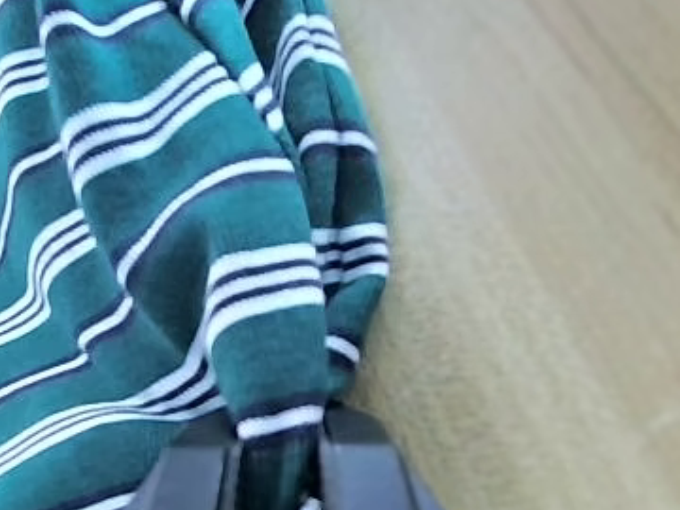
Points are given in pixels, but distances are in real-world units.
How far is the spot at x=148, y=27 located from the spot at x=582, y=252? Roughly is fine.
Answer: Measured in 3D, the distance from the spot at x=148, y=27 to the spot at x=582, y=252 is 90 millimetres.
Tell me how far into the scene the spot at x=405, y=331 sits, measured from the camera. Roughly is fine.
Answer: Along the camera's viewing axis, the spot at x=405, y=331 is 102 millimetres out.
how far is it the spot at x=522, y=153 to the spot at x=176, y=352
Roughly is fine.
Answer: The spot at x=522, y=153 and the spot at x=176, y=352 are 70 millimetres apart.
Estimate the distance from the camera to the spot at x=671, y=418. Roughly is fine.
Answer: From the viewpoint of this photo, the spot at x=671, y=418 is 82 millimetres away.
What's the depth of the spot at x=522, y=153 in this frame? Roughly is fine.
Answer: The estimated depth of the spot at x=522, y=153 from the camera is 108 millimetres.
